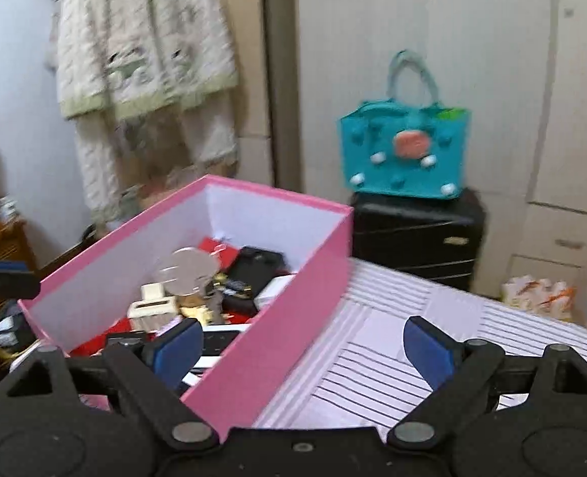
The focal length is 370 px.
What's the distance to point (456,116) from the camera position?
Depth: 86.0 cm.

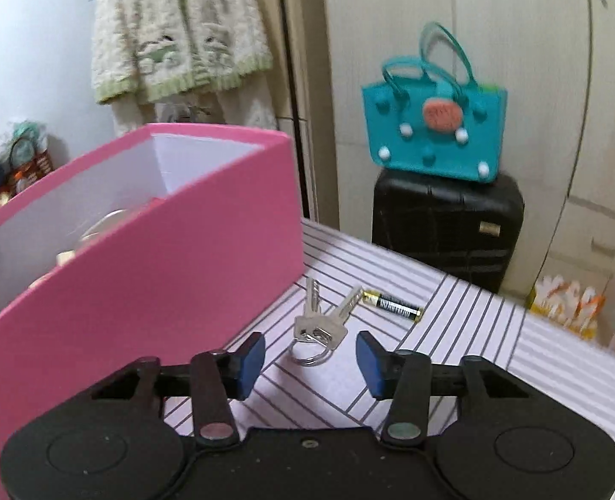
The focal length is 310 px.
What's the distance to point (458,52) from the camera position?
Depth: 60.8 cm.

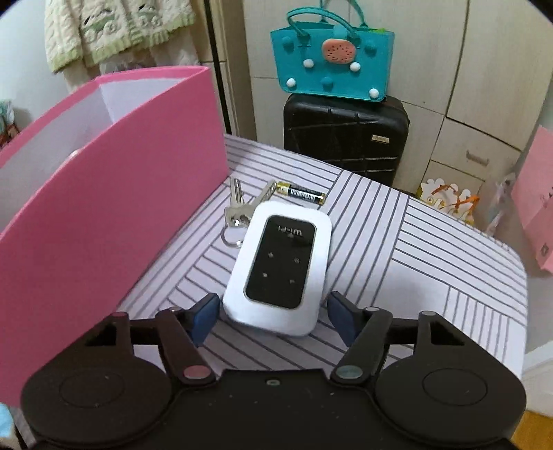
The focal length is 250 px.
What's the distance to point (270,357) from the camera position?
Depth: 14.9 cm.

